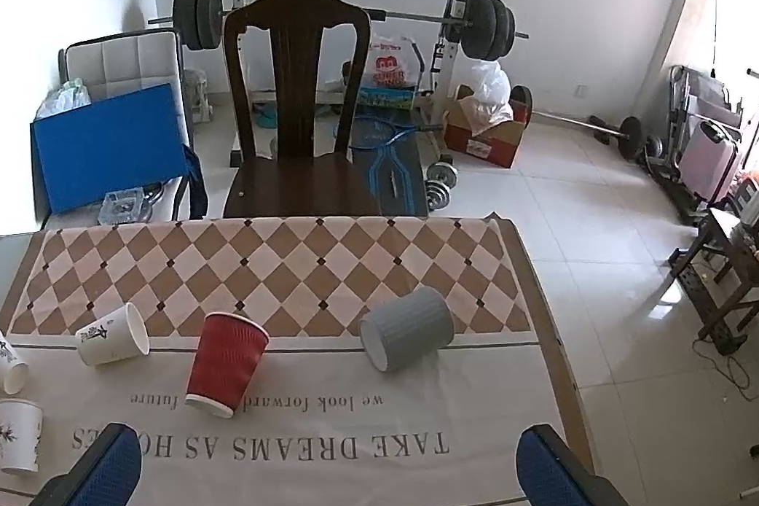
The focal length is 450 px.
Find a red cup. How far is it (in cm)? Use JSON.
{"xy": [232, 344], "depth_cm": 51.9}
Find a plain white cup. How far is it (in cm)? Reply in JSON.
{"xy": [115, 337], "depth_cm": 53.2}
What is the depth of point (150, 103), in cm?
115.0
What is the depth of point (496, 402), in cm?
56.5
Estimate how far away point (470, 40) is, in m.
1.73
